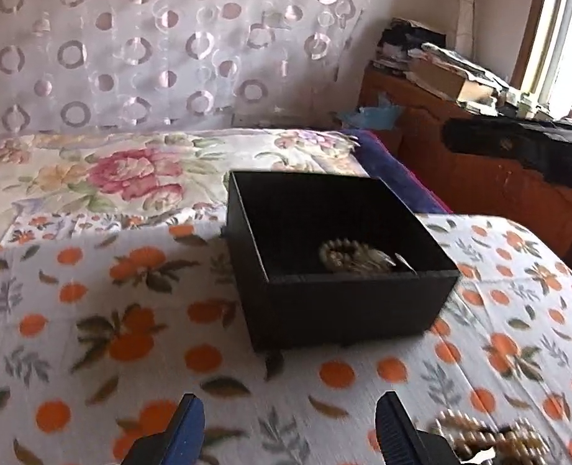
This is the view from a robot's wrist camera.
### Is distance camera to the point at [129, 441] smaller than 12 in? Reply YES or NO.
YES

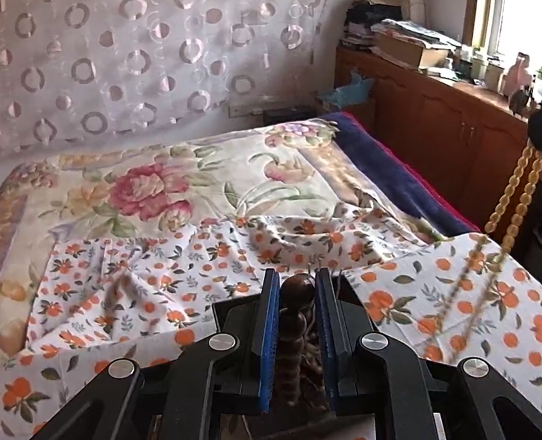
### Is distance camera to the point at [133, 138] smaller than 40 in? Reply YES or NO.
NO

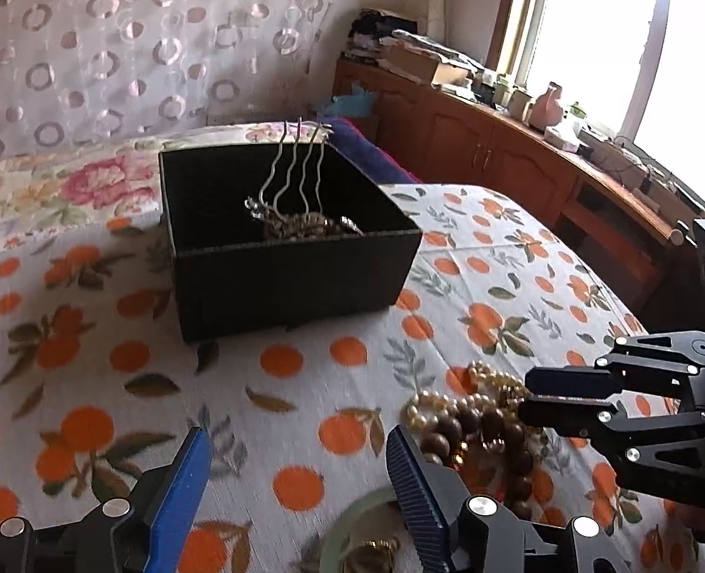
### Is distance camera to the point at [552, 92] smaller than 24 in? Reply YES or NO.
NO

